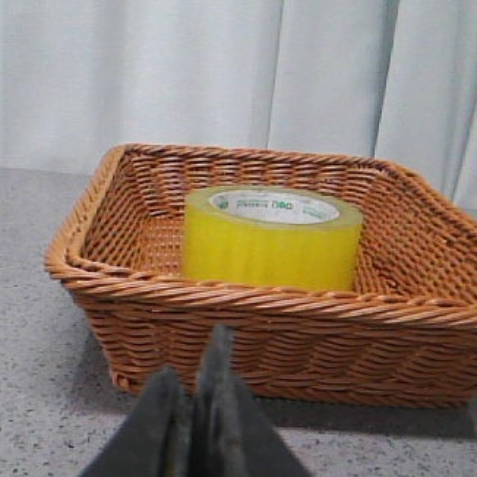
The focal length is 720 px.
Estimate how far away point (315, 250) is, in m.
0.403
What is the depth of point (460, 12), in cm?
72.0
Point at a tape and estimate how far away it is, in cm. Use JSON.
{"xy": [274, 236], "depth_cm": 39.9}
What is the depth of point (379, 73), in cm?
74.8
